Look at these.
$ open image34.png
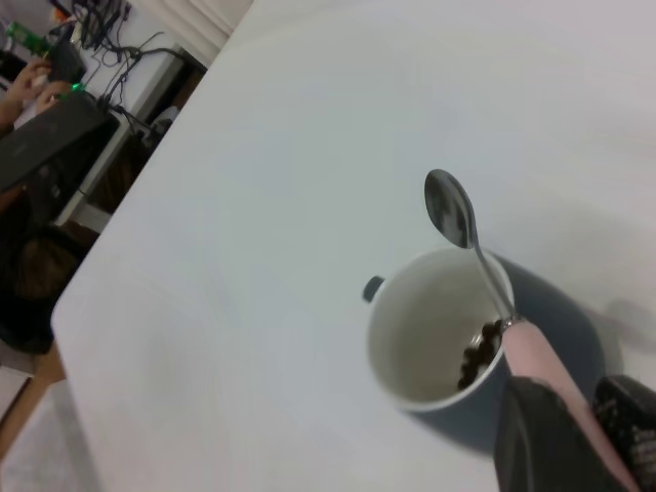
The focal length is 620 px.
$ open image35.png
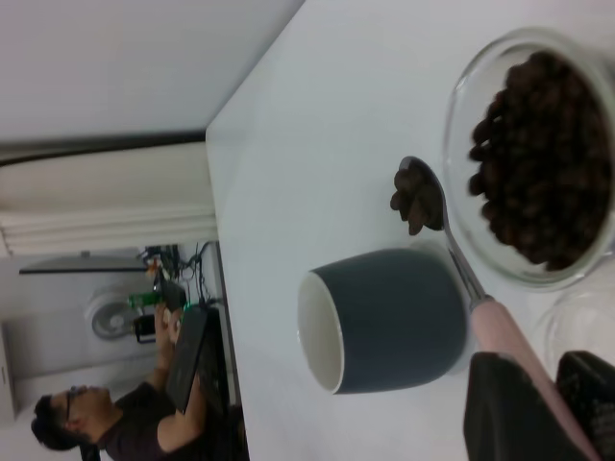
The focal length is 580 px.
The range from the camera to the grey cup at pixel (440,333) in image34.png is 30 cm.
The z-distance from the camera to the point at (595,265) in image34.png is 32 cm.
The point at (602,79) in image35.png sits 17 cm from the camera.
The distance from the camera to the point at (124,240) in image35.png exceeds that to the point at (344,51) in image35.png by 47 cm.
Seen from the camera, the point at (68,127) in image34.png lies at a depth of 123 cm.
